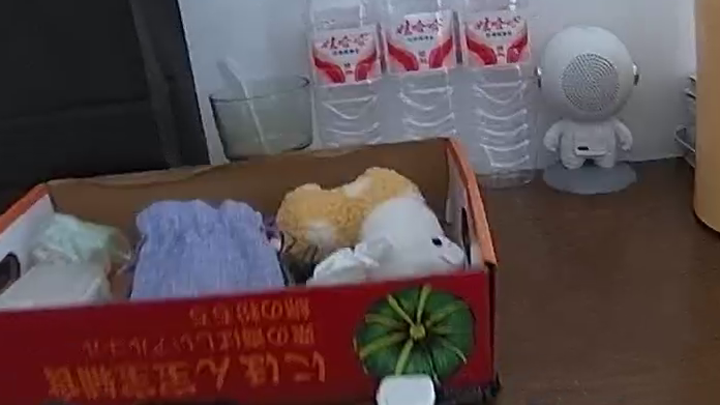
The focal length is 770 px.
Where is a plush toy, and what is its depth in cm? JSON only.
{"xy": [318, 221], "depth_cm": 52.0}
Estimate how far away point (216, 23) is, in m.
0.675
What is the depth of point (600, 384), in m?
0.369
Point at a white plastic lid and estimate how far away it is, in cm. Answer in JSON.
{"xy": [403, 399], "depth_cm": 36.8}
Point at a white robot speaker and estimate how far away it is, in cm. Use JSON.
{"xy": [588, 71], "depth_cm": 58.1}
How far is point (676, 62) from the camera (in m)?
0.636
